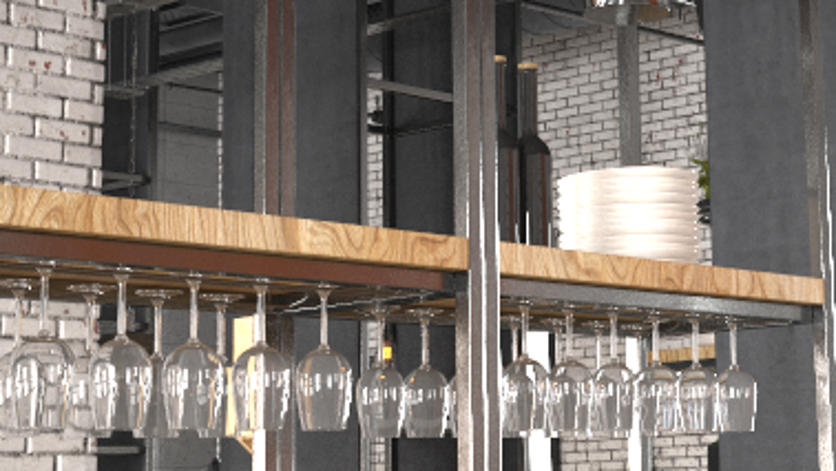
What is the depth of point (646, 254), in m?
4.589
